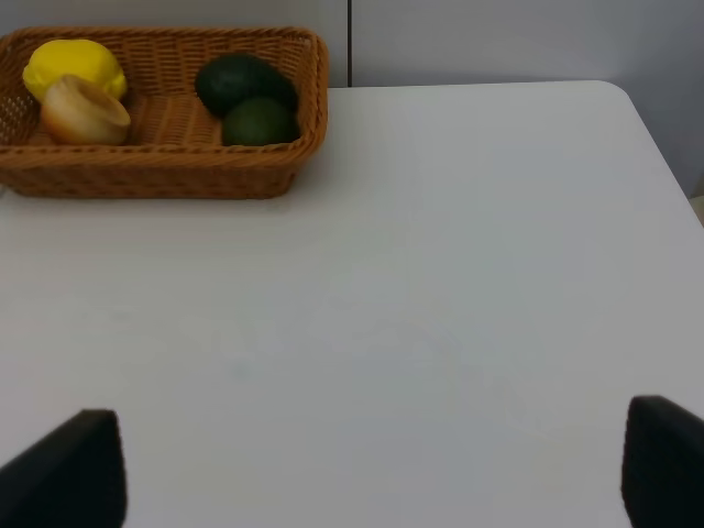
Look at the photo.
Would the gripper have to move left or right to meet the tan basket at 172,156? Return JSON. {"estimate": "left"}
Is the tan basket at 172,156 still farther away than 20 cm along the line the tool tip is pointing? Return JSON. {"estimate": true}
